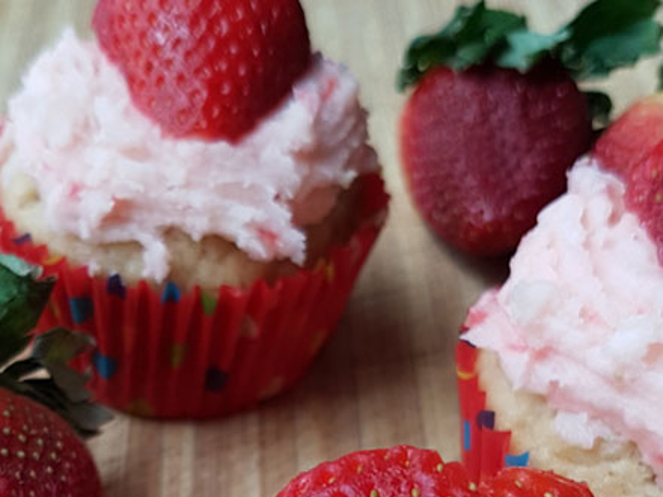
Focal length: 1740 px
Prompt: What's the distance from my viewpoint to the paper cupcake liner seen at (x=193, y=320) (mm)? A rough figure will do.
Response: 280 millimetres

